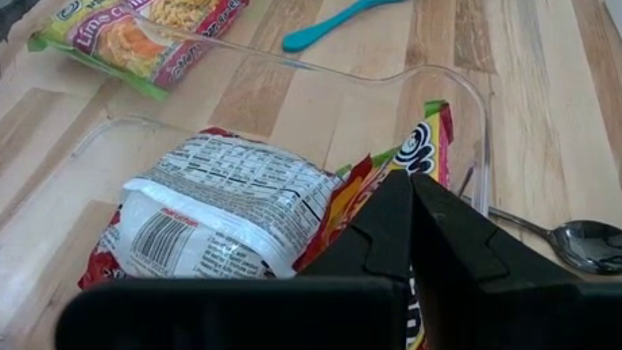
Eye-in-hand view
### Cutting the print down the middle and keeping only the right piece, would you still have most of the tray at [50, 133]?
No

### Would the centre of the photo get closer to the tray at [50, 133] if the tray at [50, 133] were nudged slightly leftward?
No

